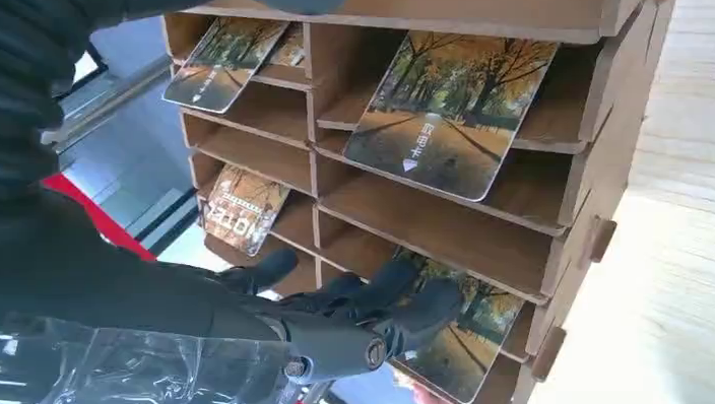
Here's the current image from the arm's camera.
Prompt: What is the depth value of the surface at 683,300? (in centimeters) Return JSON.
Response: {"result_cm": 25.8}

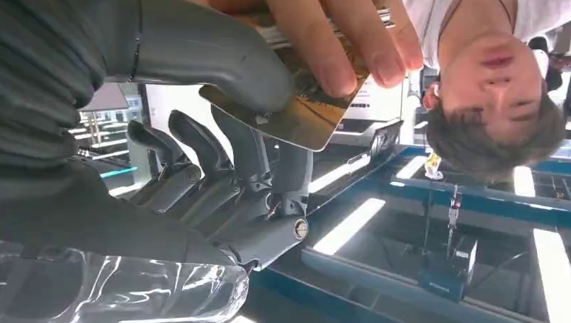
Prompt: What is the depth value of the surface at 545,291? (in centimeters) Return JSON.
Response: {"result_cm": 201.5}

